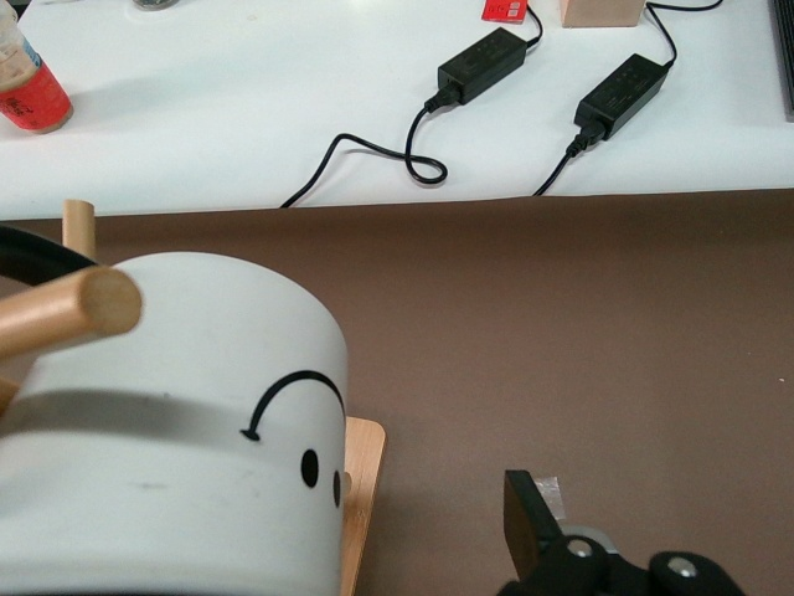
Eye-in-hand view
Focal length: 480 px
### Judging sizes from this photo as if everything were the same distance away, would you underestimate or overestimate the size of the wooden block at <365, 437> relative to the white cup at <137, 489>?
Underestimate.

### If a scanner read the photo column by column starting from the left, which would it reach first: the wooden block at <365, 437> or the white cup at <137, 489>?
The white cup.

### Would lifting the white cup at <137, 489> straight up in the picture leave it on the left side of the image?
Yes.

